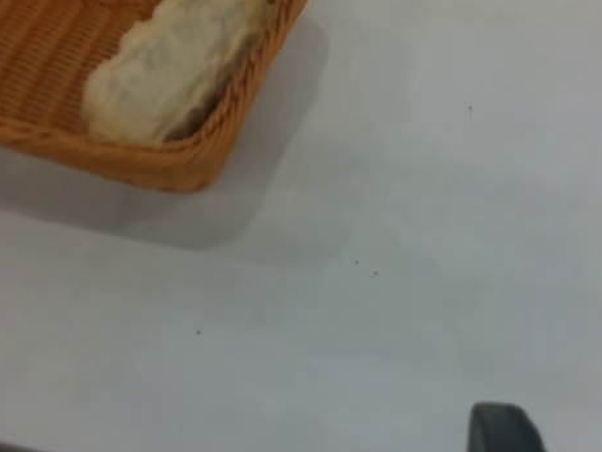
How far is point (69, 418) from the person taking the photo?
17.01 inches

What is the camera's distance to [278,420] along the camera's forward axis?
42.9 centimetres

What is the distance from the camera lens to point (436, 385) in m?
0.436

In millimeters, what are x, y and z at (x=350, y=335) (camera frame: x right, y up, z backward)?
(29, -63, -452)

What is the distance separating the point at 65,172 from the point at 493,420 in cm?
44.1

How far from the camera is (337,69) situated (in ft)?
1.803

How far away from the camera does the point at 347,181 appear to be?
0.504 meters

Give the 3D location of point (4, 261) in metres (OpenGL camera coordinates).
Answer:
(-0.180, -0.022, -0.482)

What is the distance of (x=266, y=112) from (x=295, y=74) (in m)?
0.037

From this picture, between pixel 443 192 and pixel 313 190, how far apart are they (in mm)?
82

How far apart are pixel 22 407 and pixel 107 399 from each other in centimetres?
4.6

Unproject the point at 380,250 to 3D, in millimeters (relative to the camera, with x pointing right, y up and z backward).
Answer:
(48, -15, -479)

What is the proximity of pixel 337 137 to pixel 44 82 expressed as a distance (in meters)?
0.195

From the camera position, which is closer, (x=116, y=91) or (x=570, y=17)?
(x=116, y=91)

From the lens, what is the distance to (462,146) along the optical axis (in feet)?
1.688

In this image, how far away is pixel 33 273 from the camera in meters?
0.477

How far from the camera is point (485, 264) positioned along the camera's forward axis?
47.2 cm

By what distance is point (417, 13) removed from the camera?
572 millimetres

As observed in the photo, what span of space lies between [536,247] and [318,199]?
0.136 m

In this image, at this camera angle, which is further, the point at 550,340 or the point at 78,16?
the point at 78,16

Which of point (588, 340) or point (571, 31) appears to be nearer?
point (588, 340)
